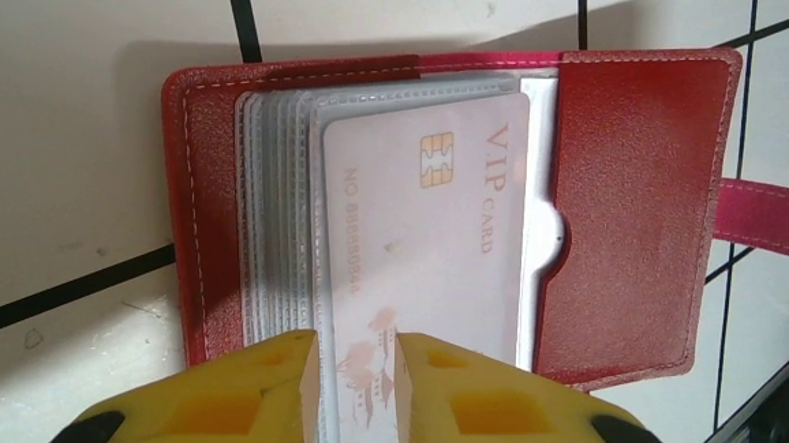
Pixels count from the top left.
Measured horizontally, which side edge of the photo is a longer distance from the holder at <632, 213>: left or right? left
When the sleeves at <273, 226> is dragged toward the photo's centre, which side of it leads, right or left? right
